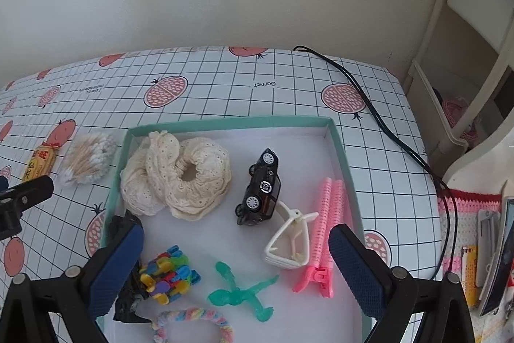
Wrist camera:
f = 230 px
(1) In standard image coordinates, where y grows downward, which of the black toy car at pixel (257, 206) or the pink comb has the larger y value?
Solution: The pink comb.
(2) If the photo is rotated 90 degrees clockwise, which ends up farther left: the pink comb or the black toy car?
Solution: The pink comb.
